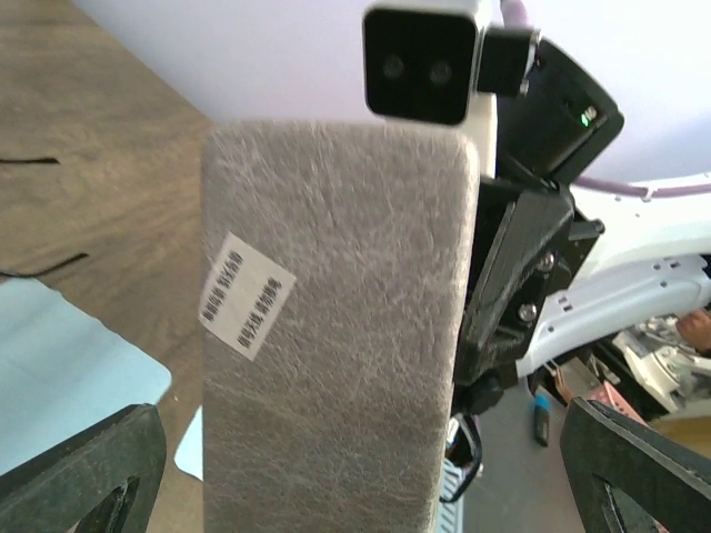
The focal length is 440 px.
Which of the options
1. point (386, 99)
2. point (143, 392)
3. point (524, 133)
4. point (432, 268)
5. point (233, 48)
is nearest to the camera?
point (432, 268)

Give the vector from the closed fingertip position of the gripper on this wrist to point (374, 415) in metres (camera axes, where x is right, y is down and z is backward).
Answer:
(0.003, 0.000, -0.008)

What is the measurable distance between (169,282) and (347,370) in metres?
0.357

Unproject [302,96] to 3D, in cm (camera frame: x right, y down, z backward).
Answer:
(-9.0, -27.3, -68.1)

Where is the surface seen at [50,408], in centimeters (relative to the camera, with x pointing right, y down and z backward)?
(-20.1, 9.0, -27.9)

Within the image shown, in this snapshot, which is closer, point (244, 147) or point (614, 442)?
point (614, 442)

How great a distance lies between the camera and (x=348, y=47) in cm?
63.8

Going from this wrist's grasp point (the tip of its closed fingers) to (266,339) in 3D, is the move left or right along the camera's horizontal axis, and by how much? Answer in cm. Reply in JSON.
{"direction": "left", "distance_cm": 2.4}

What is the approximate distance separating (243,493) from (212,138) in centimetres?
9.4

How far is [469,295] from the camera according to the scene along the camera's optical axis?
0.415 feet

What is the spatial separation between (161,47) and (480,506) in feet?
2.622

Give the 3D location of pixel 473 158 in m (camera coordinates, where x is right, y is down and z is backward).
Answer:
(0.023, -0.023, -0.088)

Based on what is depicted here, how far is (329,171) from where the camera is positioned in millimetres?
95

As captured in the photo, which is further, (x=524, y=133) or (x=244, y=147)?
(x=524, y=133)

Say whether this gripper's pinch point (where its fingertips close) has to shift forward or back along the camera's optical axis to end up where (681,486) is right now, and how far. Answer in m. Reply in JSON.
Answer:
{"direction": "back", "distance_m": 0.034}

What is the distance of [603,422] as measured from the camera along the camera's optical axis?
8.0cm

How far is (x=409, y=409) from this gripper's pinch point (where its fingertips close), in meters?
0.012

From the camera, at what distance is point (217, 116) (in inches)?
28.43

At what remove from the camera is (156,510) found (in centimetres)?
28.0

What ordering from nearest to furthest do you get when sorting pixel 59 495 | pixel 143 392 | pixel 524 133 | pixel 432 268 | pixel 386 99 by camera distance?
pixel 59 495, pixel 432 268, pixel 386 99, pixel 524 133, pixel 143 392

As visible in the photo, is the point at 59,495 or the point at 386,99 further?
the point at 386,99

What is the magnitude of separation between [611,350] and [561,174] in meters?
1.237

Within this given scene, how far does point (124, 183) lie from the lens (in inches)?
18.15

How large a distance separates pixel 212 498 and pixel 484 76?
167 mm

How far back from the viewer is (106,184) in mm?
442

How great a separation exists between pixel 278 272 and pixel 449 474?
457mm

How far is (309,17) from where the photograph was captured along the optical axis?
63.1cm
